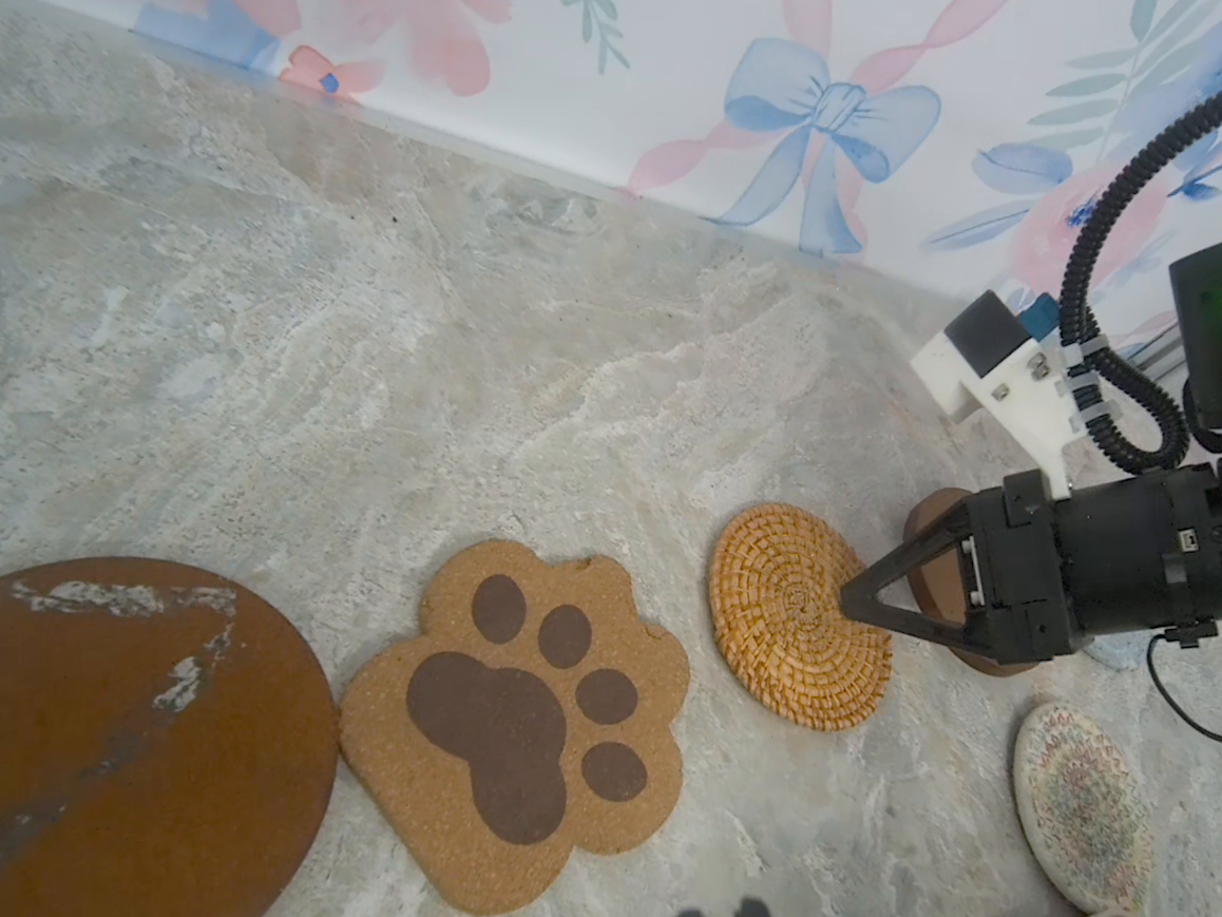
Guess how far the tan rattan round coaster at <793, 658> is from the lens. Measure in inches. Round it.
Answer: About 13 in
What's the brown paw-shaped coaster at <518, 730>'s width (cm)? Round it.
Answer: About 11 cm
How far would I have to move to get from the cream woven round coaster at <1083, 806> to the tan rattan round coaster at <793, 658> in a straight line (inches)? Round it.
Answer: About 8 in
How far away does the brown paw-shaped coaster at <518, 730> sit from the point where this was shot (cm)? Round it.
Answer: About 24 cm
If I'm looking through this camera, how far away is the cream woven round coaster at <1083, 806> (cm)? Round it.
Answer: About 38 cm
